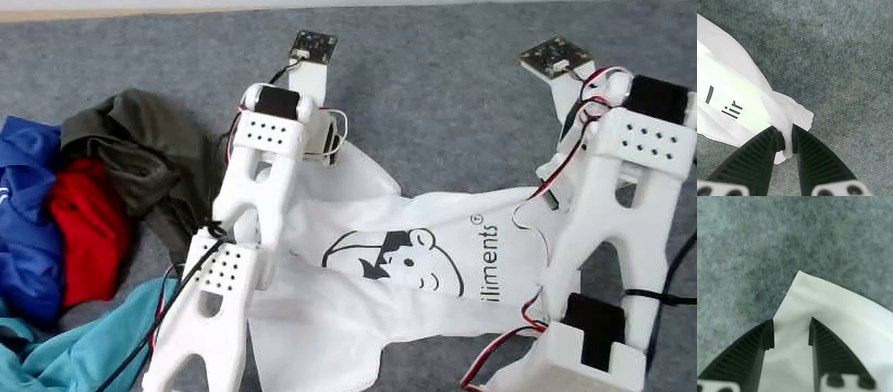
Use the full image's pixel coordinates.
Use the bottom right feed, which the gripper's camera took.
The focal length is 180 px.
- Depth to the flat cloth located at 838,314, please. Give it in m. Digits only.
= 0.130
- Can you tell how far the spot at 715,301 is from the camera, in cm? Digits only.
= 12.3
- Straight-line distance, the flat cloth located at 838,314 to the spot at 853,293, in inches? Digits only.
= 0.7
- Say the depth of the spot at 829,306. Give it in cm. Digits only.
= 12.8
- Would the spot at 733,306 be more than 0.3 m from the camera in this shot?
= No
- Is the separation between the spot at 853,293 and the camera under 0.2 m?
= Yes
